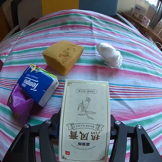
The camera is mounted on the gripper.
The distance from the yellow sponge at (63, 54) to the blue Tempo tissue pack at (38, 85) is 6.6 cm.
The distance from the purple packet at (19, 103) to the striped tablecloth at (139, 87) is 23.2 cm.
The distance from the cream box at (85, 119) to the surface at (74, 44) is 14.5 cm.
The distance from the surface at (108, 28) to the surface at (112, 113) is 29.5 cm.
